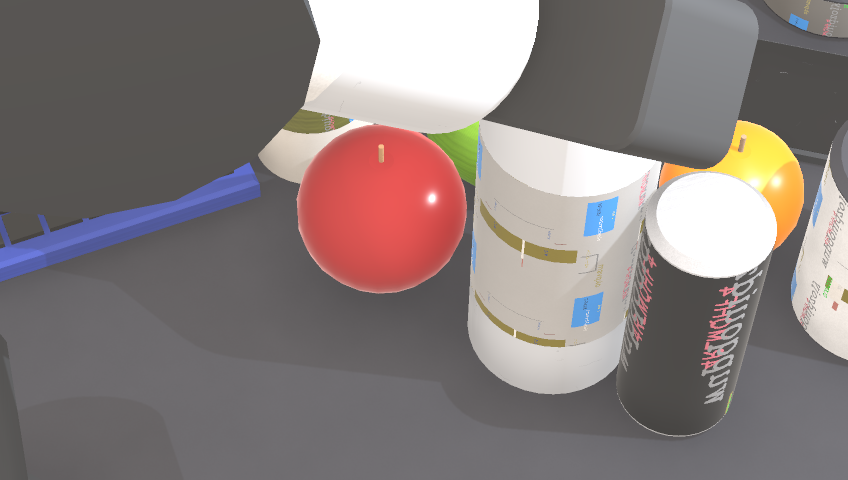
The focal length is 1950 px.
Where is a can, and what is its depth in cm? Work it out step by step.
Position in the image: (693, 301)
Edges: (632, 287), (753, 320)
Size in pixels = sqrt((753 - 632)^2 + (320 - 287)^2) = 125 px
Actual size ≈ 5.2 cm
Distance = focal length * actual size / size in pixels = 1950 * 5.2 / 125 = 81.1 cm
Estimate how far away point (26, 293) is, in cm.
91.8
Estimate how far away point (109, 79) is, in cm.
40.5
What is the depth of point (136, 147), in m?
0.424
